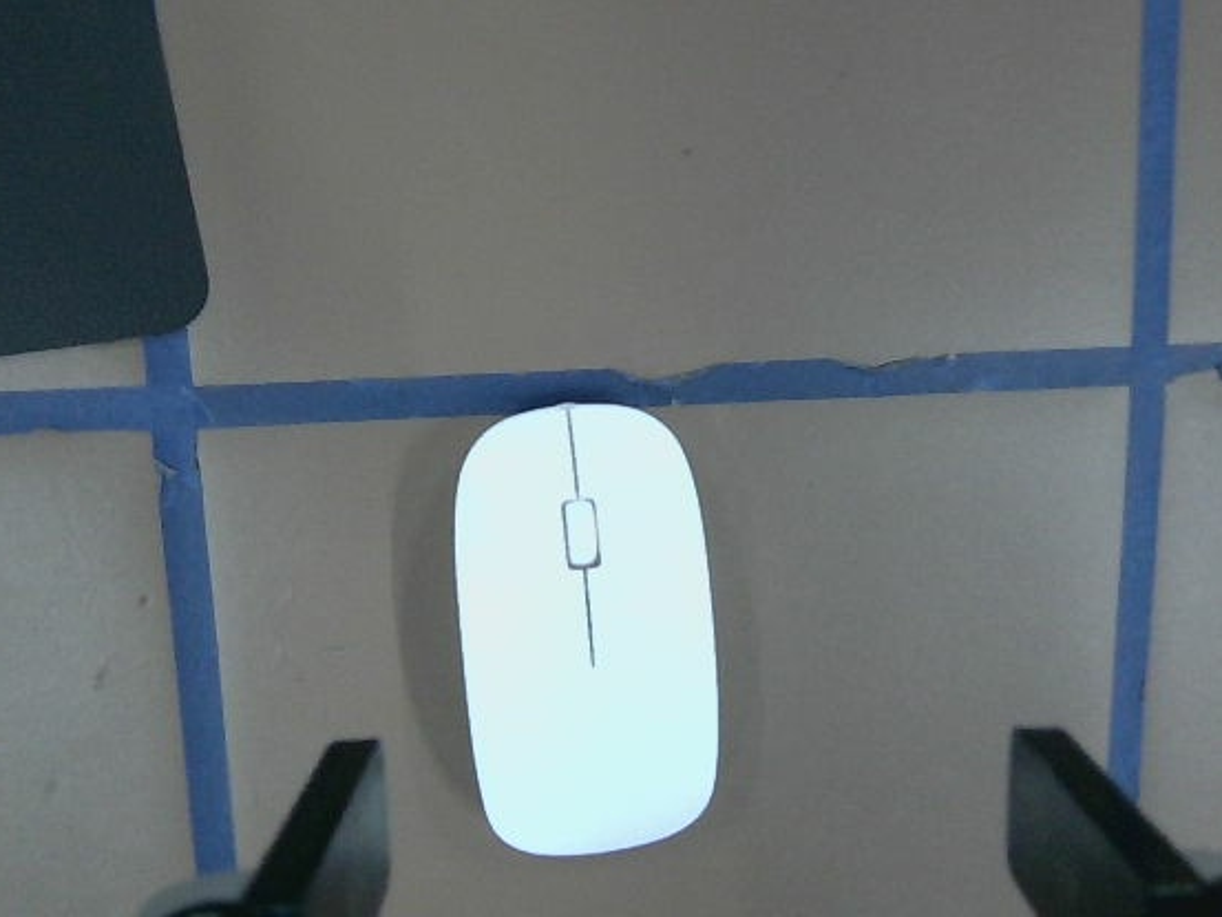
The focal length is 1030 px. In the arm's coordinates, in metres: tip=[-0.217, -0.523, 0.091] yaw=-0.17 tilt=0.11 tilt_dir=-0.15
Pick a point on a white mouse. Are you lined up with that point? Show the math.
White mouse: pixel (577, 542)
Going straight down, the gripper lands at: (630, 607)
Offset right in the image ~ -0.012 m
Offset up in the image ~ 0.015 m
Image right, in the arm's axes = (cos(yaw), sin(yaw)) = (cos(-0.17), sin(-0.17)) = (0.986, -0.169)
Image up, in the arm's axes = (-sin(yaw), cos(yaw)) = (0.169, 0.986)
Move = offset right * image right + offset up * image up = -0.012 * (0.986, -0.169) + 0.015 * (0.169, 0.986) = (-0.009, 0.017) m
Goal = tip + move = (-0.217, -0.523) + (-0.009, 0.017) = (-0.226, -0.506) m
Length of the move = sqrt((-0.009)**2 + 0.017**2) = 0.019 m
Lined up (within 0.02 m)? 0.019 < 0.02, so yes
